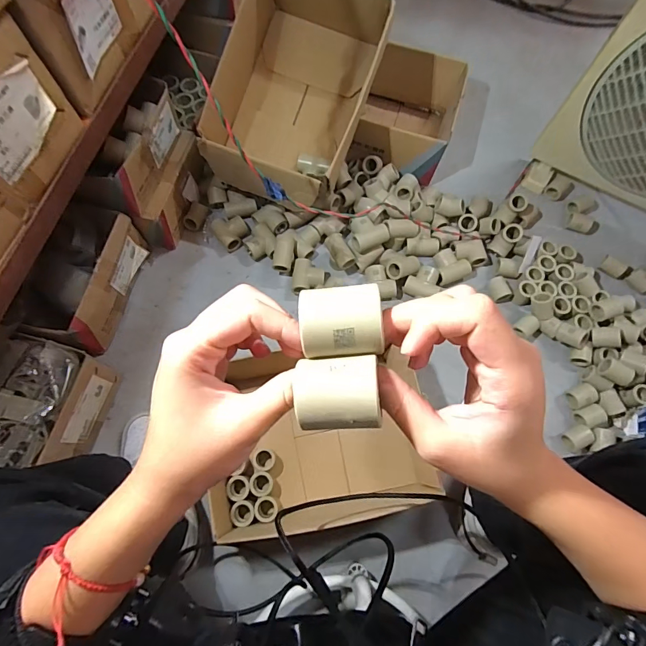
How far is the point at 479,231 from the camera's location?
2.449 ft

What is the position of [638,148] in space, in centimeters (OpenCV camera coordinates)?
(52.3, -29.0, 65.0)

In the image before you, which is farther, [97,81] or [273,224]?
[273,224]

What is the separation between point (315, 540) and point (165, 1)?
781 mm

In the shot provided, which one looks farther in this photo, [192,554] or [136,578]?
[192,554]

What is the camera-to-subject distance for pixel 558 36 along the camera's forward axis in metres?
0.953

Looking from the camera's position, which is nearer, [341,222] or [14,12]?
[14,12]

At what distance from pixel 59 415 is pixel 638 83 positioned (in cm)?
96.0

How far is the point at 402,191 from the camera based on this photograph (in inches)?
29.30

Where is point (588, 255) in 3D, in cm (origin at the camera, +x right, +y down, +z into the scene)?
(52.5, -13.4, 78.1)

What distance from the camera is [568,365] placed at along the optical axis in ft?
2.300

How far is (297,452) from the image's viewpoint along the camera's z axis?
24.97 inches

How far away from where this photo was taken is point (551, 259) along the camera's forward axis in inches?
28.62

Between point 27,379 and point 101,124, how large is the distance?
36.4cm

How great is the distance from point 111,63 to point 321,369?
18.30 inches

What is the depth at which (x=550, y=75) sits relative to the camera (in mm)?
965

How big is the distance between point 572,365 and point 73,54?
0.829m

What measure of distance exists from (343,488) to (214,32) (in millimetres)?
864

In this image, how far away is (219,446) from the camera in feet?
0.581

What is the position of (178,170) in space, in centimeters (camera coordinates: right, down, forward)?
(-26.3, -27.8, 70.2)

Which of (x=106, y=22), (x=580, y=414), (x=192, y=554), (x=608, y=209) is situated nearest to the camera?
(x=106, y=22)

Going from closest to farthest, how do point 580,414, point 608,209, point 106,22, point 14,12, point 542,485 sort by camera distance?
point 542,485, point 14,12, point 106,22, point 580,414, point 608,209

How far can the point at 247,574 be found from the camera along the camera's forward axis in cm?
56.8
